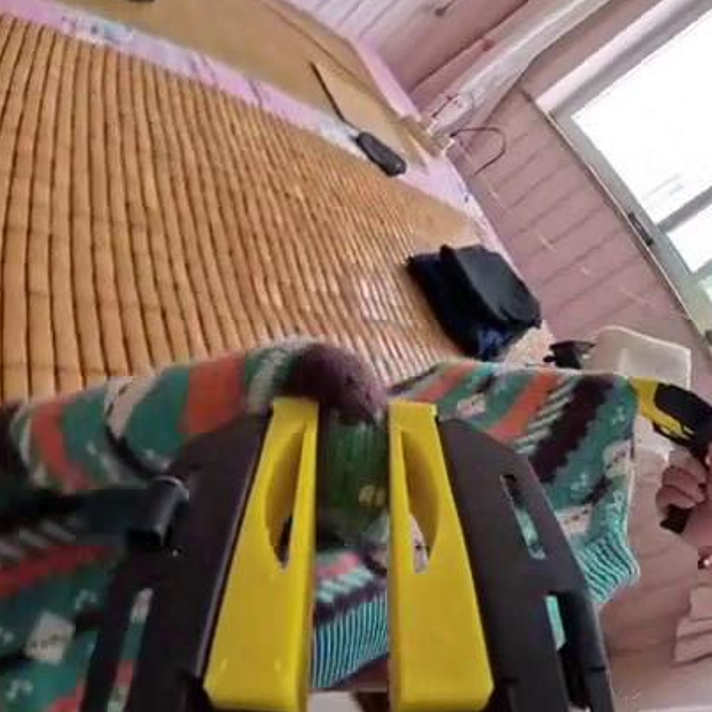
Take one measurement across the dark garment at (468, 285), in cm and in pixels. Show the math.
Actual size ~ 22.2 cm
Edges: (441, 249), (512, 344)
Apparent size = sqrt((512 - 441)**2 + (344 - 249)**2) = 119 px
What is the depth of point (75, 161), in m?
0.45
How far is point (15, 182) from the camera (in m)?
0.38
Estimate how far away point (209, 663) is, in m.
0.06
